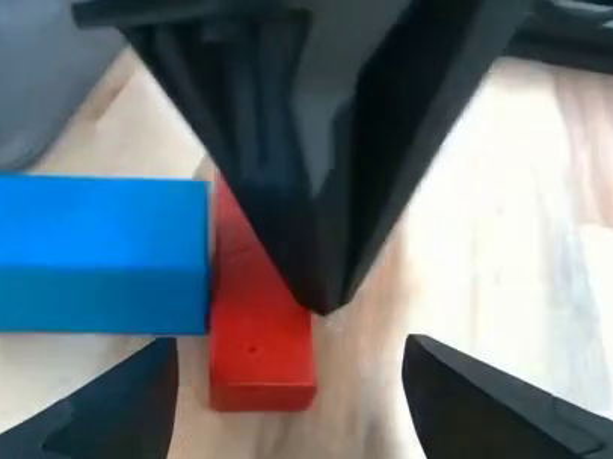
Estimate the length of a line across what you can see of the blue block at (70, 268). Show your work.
Actual size ~ 3.9 cm
Opposite edges: (69, 331), (72, 177)
Size in the image = sqrt((72 - 69)**2 + (331 - 177)**2) = 154 px
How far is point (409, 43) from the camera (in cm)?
8.5
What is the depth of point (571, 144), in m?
0.191
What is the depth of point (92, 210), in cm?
11.6
